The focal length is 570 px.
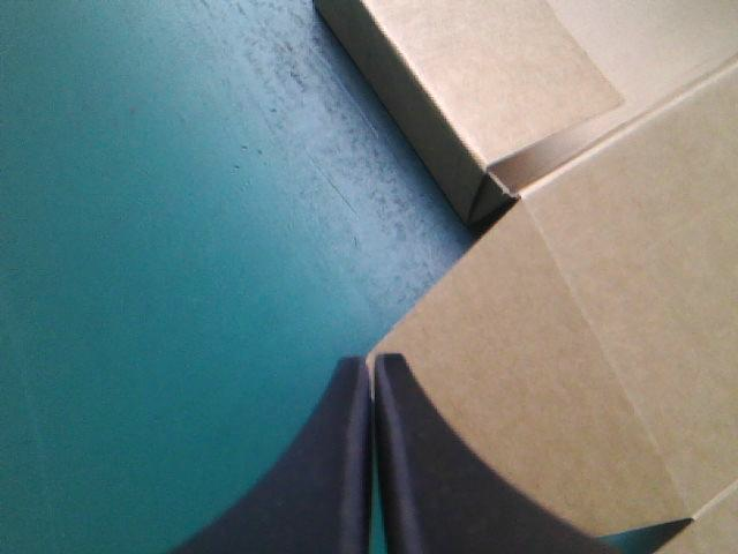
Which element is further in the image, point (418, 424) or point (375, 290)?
point (375, 290)

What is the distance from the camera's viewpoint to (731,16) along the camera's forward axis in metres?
0.34

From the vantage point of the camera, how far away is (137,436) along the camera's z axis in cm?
32.9

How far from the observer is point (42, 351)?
34.4 centimetres

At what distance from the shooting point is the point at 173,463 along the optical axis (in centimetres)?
32.4

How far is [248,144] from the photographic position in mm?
355

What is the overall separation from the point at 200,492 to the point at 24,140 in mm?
247

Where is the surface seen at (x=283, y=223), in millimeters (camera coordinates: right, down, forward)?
(-49, -15, 344)

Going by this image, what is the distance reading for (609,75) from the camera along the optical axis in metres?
0.34

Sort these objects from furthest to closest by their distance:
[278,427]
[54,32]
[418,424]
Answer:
[54,32], [278,427], [418,424]

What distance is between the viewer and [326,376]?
32.4 cm

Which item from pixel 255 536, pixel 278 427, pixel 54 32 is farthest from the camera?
pixel 54 32

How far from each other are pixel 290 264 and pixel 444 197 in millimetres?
100

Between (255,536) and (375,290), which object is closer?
(255,536)

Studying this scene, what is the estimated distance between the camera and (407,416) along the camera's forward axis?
3.53 inches

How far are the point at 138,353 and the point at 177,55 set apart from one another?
190 millimetres

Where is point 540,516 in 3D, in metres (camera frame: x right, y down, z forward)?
(0.020, 0.030, 0.064)

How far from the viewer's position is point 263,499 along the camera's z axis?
0.07 meters

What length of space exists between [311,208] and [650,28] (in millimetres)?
227

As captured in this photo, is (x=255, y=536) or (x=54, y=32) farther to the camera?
(x=54, y=32)

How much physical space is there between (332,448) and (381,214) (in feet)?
0.86

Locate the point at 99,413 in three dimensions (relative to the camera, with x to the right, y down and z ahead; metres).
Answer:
(-0.153, 0.096, 0.333)

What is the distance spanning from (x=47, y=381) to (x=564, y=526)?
0.35 m
